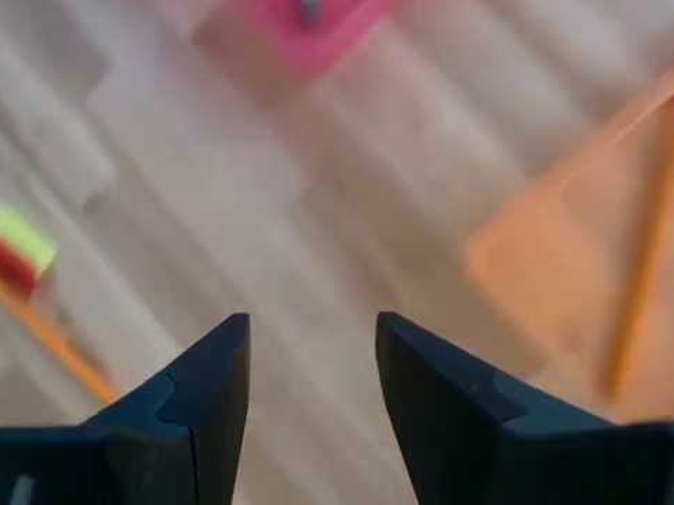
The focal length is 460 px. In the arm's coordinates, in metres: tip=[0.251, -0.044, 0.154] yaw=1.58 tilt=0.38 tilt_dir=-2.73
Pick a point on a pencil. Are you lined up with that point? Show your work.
Pencil: pixel (643, 253)
Spot straight below the gripper: (338, 282)
Gap right in the picture ≈ 0.171 m
Gap up in the picture ≈ 0.018 m
Picture right, in the arm's axes = (cos(yaw), sin(yaw)) = (cos(1.58), sin(1.58)) = (-0.009, 1.000)
Picture up, in the arm's axes = (-sin(yaw), cos(yaw)) = (-1.000, -0.009)
Move = gap right · picture right + gap up · picture up = 0.171 · (-0.009, 1.000) + 0.018 · (-1.000, -0.009) = (-0.020, 0.171) m
Goal = tip + move = (0.251, -0.044) + (-0.020, 0.171) = (0.231, 0.127) m
Distance to move = √((-0.020)² + 0.171²) = 0.172 m
Lined up (within 0.02 m)? 0.172 ≥ 0.02, so no
